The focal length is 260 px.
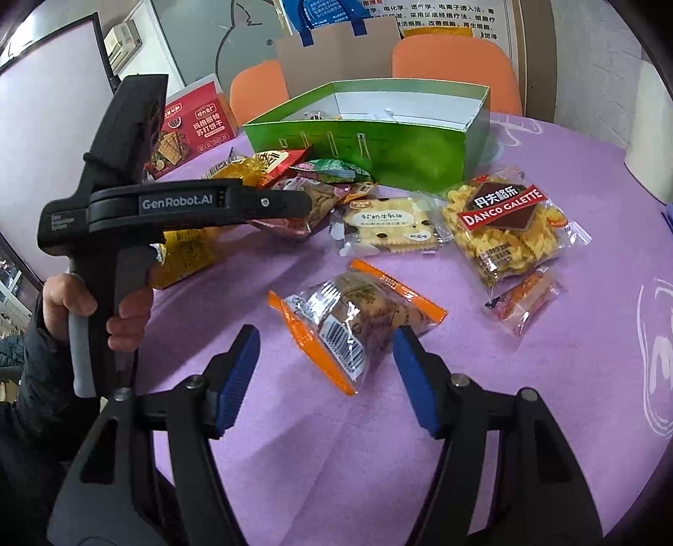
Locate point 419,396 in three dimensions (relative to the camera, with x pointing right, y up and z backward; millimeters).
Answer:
(34, -47, -79)

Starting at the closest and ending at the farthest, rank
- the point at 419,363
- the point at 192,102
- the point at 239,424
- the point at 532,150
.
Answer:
the point at 419,363
the point at 239,424
the point at 532,150
the point at 192,102

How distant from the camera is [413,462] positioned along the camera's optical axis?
93 millimetres

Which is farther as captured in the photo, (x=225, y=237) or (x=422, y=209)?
(x=225, y=237)

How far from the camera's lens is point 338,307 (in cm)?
11.9

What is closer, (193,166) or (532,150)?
(532,150)

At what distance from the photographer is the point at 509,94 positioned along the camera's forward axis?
16.78 inches

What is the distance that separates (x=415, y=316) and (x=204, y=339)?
0.486ft

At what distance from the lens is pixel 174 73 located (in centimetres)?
111.2

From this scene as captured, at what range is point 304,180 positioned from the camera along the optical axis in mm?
199

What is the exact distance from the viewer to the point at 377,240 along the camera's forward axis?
0.174 metres

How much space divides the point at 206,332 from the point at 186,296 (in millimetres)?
52

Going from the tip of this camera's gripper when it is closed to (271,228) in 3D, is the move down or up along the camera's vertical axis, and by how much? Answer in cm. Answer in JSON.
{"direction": "up", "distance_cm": 6.2}

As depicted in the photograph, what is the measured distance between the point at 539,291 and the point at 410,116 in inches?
13.77

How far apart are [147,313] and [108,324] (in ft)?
0.097

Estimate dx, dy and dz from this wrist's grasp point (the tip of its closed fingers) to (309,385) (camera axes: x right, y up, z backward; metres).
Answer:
(-0.010, -0.032, -0.006)

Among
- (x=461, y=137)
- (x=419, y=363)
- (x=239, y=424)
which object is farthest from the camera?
(x=461, y=137)

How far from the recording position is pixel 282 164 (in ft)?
0.826

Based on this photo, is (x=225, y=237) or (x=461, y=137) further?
(x=225, y=237)

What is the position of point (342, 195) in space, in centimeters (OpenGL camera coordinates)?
(1.4, 5.6, -20.7)

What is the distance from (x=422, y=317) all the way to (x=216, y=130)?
551mm

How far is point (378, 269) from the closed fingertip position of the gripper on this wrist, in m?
0.063

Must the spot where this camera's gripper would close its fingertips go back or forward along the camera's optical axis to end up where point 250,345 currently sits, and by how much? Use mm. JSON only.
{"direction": "back", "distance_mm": 24}

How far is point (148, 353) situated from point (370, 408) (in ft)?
0.608

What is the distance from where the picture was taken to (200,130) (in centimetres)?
46.3

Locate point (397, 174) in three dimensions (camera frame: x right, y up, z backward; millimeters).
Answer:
(66, 82, -219)

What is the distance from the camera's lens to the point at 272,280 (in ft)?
0.640
